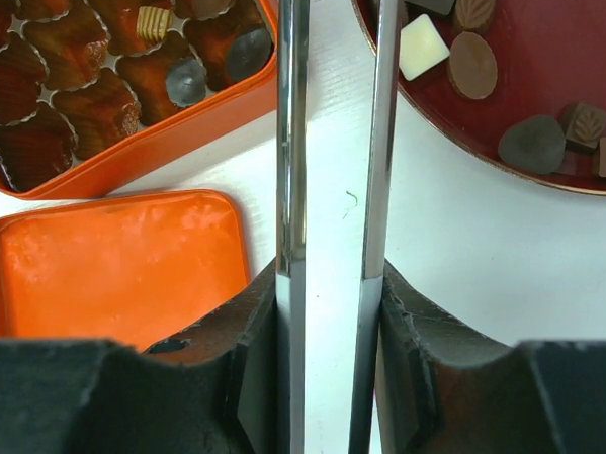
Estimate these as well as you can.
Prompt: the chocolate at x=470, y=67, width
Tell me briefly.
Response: I'd put it at 26 millimetres.

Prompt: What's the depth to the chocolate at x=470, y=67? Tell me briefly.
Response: The camera is 237 millimetres from the chocolate at x=470, y=67.

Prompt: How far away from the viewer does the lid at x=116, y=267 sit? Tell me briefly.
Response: 292 millimetres, roughly.

